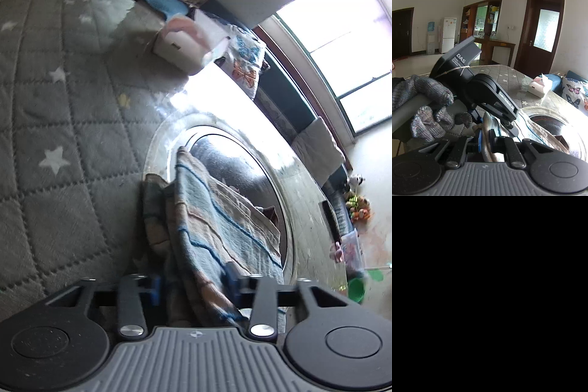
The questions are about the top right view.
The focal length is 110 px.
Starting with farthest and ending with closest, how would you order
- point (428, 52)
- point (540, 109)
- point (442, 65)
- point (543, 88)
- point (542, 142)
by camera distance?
point (428, 52) → point (543, 88) → point (540, 109) → point (542, 142) → point (442, 65)

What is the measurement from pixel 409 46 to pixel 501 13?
3.26 metres

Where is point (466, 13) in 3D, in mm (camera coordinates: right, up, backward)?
(-867, 3363, -3447)

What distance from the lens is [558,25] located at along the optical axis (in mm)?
1431

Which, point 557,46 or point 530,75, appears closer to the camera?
point 557,46

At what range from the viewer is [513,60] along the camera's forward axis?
2.49 meters

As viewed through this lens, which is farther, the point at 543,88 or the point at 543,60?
the point at 543,60

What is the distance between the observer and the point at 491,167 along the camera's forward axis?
0.05 metres

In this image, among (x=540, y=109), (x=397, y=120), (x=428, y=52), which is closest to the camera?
(x=397, y=120)

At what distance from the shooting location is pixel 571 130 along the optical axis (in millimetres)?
318

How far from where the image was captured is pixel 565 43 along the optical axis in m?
1.45

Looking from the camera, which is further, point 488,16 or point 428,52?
point 428,52

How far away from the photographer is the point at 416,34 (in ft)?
9.52

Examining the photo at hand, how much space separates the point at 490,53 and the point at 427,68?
1737mm

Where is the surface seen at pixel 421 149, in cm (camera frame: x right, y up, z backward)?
(-4.8, -3.6, -6.1)

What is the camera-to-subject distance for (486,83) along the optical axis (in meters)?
0.14

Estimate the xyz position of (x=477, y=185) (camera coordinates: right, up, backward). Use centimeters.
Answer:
(-0.5, -3.8, -3.8)

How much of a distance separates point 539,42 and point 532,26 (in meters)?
0.42

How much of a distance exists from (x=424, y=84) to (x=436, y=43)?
14.608 ft

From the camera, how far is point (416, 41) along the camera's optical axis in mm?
3038

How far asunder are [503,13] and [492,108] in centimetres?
303.6

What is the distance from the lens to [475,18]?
11.565 feet

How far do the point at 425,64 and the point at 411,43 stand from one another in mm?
1389
